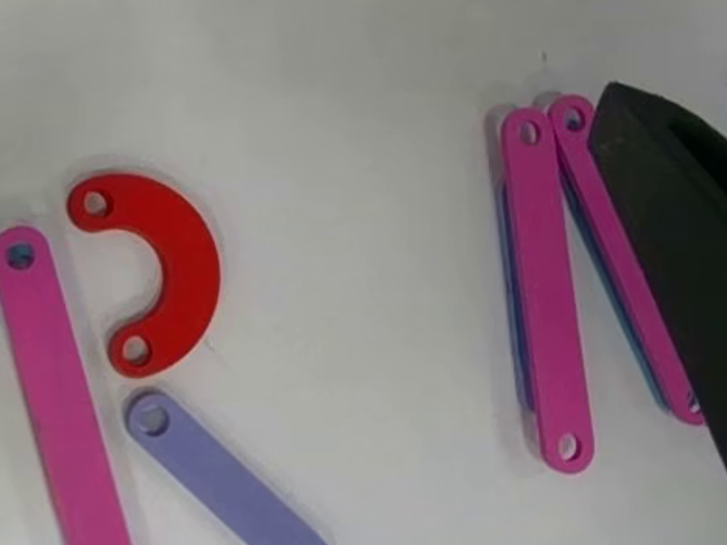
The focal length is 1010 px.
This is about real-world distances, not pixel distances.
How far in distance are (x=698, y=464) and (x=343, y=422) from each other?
141 millimetres

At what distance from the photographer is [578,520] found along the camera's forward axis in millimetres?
399

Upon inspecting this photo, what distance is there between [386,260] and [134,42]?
0.390ft

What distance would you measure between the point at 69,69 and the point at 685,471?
10.67 inches

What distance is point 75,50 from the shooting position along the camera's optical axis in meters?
0.329

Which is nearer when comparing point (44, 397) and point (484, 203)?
point (44, 397)

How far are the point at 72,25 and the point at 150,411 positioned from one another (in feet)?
0.439

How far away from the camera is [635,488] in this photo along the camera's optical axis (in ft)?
1.340

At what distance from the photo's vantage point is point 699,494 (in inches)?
16.50

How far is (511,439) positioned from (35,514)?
6.75 inches

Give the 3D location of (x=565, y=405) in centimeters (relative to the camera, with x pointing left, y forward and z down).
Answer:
(-6.7, 38.6, 4.5)

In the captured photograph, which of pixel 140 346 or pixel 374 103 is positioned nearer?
pixel 140 346

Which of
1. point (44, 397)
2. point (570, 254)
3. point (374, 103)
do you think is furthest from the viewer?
point (570, 254)

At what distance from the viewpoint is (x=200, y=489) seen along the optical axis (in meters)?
0.337

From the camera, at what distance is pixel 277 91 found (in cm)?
35.8

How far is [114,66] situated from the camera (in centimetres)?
33.4

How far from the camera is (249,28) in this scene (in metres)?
0.355

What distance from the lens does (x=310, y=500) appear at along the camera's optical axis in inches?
14.08

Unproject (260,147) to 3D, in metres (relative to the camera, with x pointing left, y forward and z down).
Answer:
(0.037, 0.355, -0.044)

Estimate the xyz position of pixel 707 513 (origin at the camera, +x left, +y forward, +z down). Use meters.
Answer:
(-0.122, 0.420, 0.087)

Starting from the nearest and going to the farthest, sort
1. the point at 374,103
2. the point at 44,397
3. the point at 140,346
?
the point at 44,397 → the point at 140,346 → the point at 374,103

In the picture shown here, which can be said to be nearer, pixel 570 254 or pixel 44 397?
pixel 44 397

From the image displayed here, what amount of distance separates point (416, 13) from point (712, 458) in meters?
0.200
